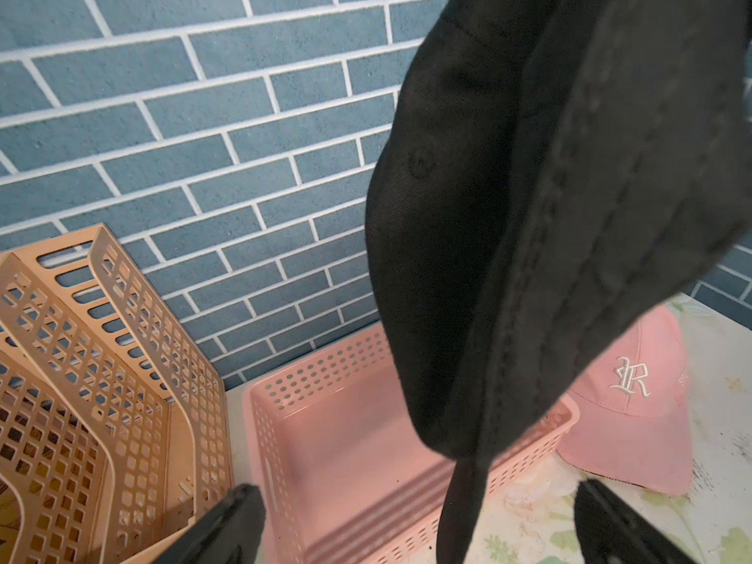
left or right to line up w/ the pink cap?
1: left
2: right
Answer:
2
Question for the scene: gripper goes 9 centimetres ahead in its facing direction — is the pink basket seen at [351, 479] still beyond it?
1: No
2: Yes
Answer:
2
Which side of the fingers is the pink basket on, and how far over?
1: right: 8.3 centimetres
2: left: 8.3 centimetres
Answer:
2
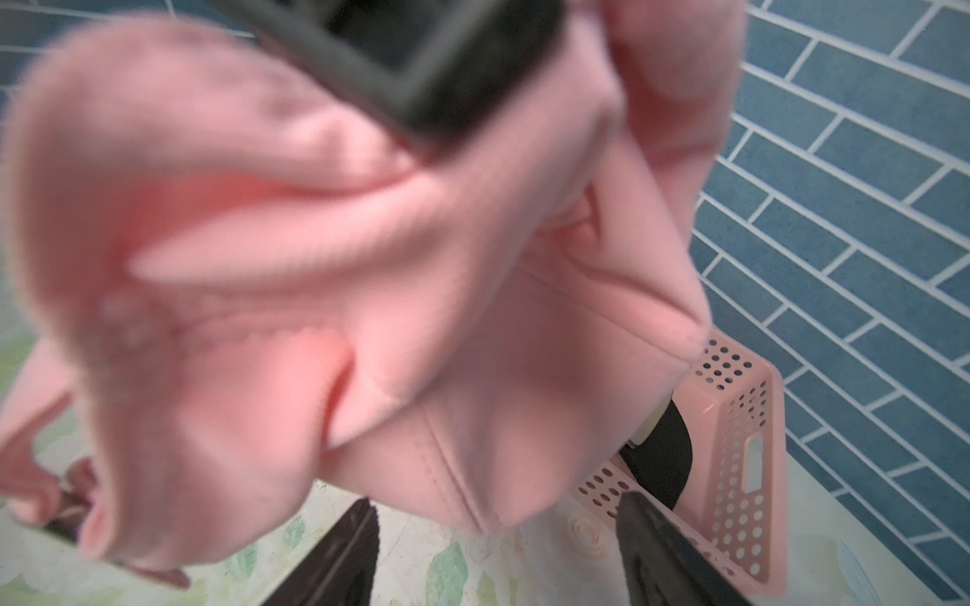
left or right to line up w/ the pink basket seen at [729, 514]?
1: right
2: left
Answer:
1
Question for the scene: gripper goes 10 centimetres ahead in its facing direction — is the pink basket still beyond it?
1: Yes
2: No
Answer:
1
